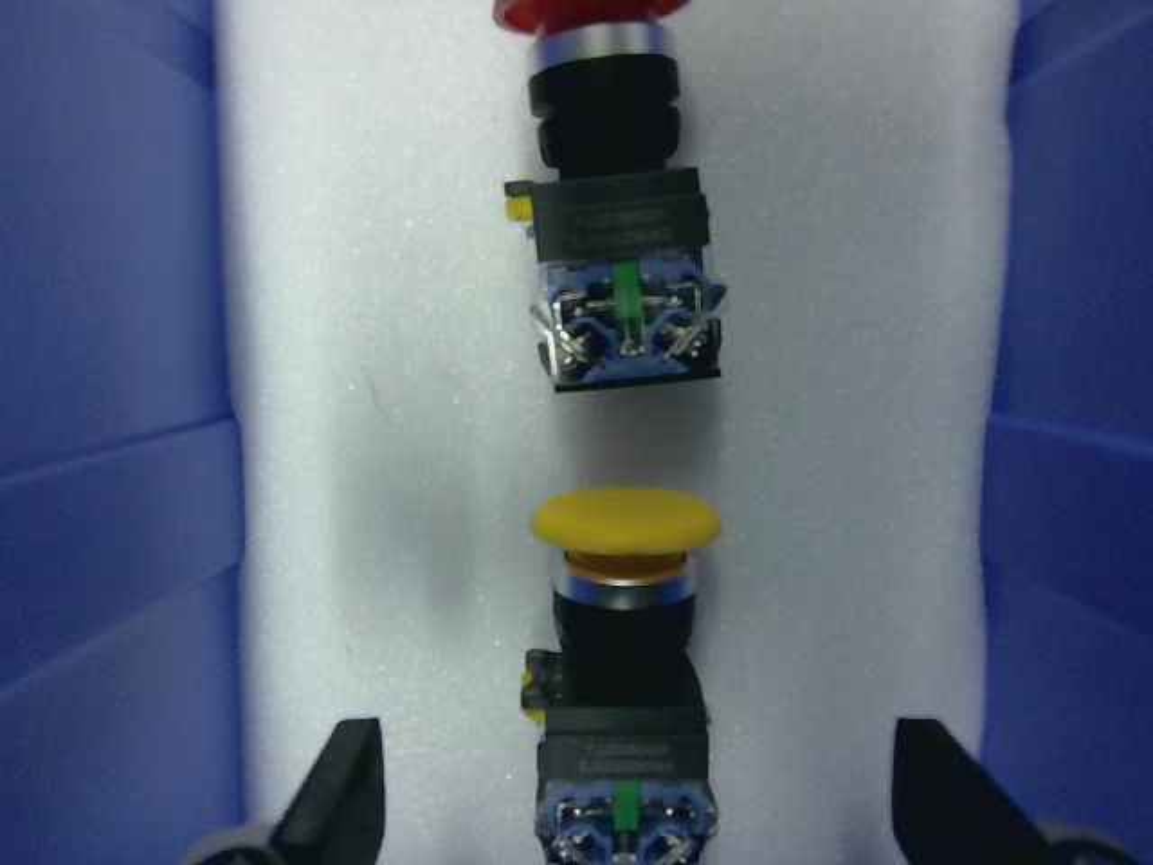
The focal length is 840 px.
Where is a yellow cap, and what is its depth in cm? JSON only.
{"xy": [609, 521], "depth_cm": 17.0}
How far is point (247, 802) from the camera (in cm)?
19.7
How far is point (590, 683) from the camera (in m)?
0.170
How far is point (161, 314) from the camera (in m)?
0.161
